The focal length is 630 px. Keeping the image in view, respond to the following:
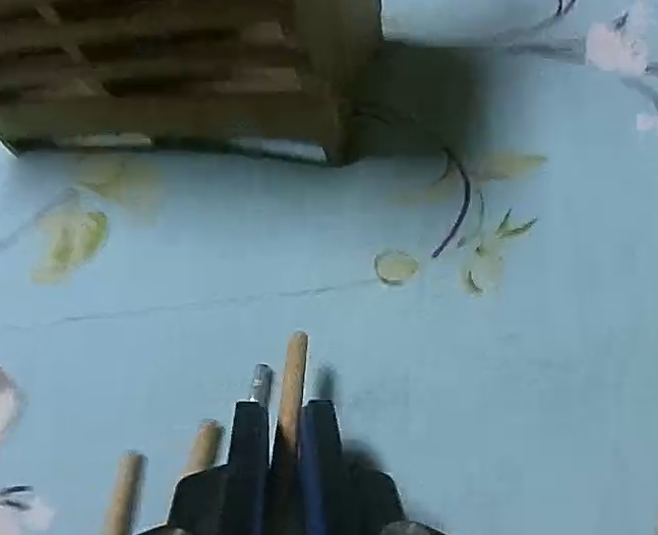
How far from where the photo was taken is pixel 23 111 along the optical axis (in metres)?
0.20

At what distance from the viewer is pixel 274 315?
0.16 meters

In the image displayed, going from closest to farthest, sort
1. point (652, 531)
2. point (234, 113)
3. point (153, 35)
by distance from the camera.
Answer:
point (652, 531)
point (153, 35)
point (234, 113)

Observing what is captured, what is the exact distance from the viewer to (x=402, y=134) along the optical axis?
180 mm

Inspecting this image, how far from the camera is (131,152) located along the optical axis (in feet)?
0.67

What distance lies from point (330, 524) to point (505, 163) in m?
0.12

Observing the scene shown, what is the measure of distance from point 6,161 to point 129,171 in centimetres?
6.5

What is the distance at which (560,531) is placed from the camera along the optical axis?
4.47 inches

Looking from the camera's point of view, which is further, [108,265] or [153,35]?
[108,265]

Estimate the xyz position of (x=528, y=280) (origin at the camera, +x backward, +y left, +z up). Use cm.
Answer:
(-14.6, -4.8, -0.3)

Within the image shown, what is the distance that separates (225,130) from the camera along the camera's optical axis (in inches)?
7.22

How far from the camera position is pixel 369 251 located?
0.16m

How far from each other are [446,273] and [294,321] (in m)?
0.04

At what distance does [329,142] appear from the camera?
17.7 centimetres

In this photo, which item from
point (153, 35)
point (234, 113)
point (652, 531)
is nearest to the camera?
point (652, 531)

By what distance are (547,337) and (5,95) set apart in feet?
0.62

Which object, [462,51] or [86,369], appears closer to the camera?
[86,369]

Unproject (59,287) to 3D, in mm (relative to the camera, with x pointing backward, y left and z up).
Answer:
(-178, 81, -6)

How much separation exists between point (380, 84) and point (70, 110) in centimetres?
10.3

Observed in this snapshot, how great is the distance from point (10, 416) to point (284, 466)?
3.39 inches

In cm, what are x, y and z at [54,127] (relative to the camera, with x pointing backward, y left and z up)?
(-20.2, 9.6, 5.0)

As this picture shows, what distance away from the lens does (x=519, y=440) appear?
12.6 centimetres

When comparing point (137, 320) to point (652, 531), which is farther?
point (137, 320)
